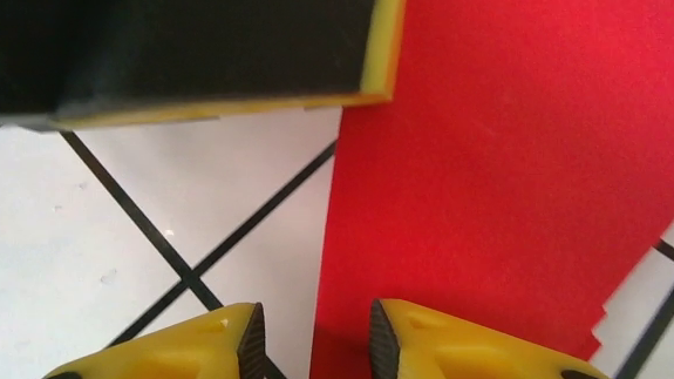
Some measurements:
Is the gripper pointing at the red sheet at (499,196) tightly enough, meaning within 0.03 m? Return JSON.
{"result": false}
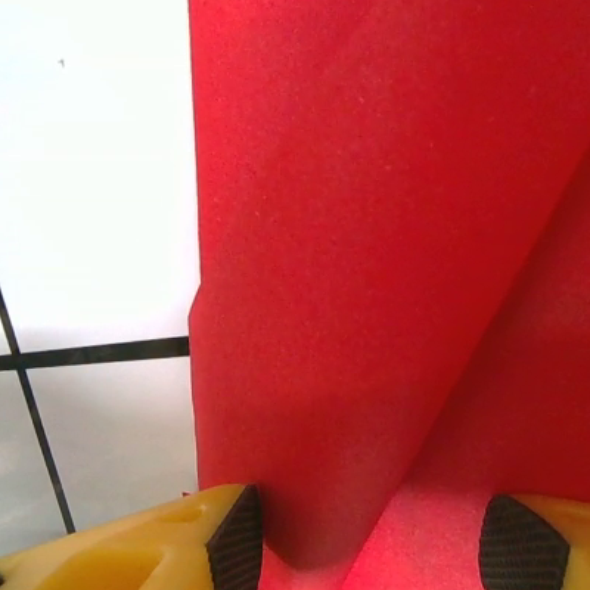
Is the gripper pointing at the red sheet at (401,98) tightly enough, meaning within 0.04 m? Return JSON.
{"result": false}
